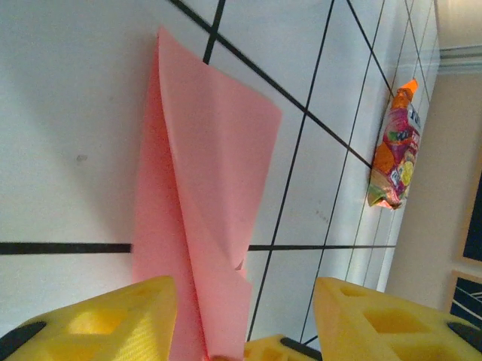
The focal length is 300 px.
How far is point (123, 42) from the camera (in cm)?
10.4
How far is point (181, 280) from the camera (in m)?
0.146
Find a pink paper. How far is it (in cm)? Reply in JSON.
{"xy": [212, 128], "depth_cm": 14.4}
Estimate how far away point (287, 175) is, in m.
0.209
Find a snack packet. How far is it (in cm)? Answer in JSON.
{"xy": [395, 154], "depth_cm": 34.7}
